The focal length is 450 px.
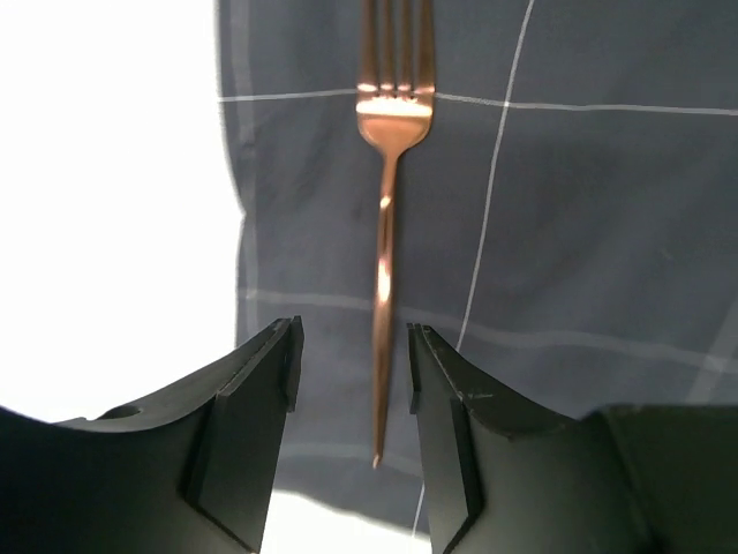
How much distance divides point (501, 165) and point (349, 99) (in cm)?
6.2

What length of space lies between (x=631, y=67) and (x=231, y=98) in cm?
14.7

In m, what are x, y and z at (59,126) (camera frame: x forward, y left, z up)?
(0.212, 0.147, 0.073)

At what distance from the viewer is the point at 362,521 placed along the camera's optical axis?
26.5 centimetres

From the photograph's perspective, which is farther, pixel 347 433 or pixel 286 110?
pixel 347 433

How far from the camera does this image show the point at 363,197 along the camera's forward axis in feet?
0.612

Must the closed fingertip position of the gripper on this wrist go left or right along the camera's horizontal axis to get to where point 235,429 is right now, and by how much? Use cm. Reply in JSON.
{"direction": "left", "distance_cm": 2.1}

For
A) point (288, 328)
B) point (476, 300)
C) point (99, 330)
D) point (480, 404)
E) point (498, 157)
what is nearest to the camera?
point (480, 404)

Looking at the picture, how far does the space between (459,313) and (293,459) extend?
5.36 inches

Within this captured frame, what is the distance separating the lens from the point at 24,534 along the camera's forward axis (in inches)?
1.63

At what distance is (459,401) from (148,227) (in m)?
0.193

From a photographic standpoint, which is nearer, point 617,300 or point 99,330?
point 617,300

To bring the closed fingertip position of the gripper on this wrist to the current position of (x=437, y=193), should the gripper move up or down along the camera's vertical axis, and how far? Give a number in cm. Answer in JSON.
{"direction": "up", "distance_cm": 5.1}

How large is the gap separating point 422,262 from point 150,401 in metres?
0.128

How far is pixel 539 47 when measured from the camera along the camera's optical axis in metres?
0.147

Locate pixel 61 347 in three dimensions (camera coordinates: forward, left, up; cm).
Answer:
(27.2, 18.6, -4.0)

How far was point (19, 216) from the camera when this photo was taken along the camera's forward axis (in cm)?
24.0

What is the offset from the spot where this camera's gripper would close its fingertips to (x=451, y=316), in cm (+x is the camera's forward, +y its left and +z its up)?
(4.7, -4.2, 0.1)

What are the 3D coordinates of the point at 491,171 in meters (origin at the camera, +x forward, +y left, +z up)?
(0.168, -0.046, 0.041)

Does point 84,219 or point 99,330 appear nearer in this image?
point 84,219

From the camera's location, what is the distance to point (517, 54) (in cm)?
15.0

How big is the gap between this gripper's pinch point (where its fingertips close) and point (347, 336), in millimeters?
68

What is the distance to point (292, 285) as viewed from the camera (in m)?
0.213

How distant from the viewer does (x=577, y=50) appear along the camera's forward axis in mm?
144

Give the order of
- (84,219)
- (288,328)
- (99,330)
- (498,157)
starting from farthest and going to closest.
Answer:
(99,330), (84,219), (498,157), (288,328)

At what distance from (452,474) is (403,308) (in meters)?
0.128

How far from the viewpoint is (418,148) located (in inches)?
6.76
